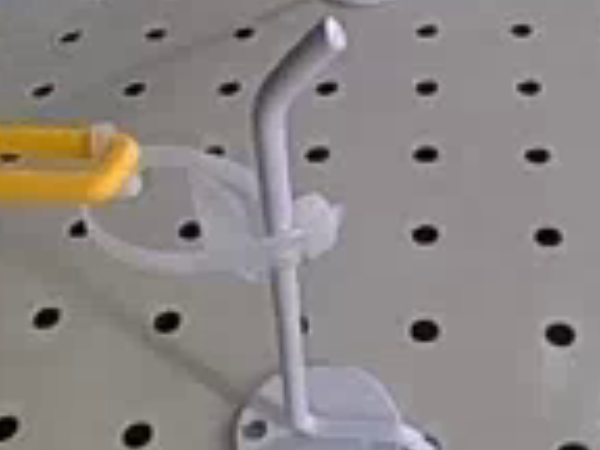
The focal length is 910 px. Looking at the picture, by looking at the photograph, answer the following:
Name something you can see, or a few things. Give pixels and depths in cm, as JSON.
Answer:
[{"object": "white hook", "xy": [285, 260], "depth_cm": 13.4}]

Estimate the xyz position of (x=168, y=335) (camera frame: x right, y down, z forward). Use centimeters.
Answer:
(-2.9, 2.5, 20.3)

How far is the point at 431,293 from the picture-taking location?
20.5cm

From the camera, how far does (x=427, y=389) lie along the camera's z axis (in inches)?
7.40

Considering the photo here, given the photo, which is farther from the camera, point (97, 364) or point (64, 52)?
point (64, 52)

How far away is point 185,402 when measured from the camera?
7.50 inches

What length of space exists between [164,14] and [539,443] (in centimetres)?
18.8

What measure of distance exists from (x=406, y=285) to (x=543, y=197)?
4.4cm

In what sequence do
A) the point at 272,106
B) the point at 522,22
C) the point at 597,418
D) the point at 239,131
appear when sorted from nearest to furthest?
the point at 272,106, the point at 597,418, the point at 239,131, the point at 522,22

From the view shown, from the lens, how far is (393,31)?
27.8 cm

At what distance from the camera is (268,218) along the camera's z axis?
12.8cm

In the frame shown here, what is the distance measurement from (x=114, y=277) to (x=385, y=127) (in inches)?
3.29

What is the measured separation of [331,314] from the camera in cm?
20.4

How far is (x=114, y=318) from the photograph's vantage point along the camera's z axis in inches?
8.17

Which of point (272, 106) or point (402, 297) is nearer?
point (272, 106)

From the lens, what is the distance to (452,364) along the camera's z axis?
0.629 feet

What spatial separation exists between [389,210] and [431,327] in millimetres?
36

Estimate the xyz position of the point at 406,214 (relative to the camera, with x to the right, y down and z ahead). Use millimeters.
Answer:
(26, -3, 223)
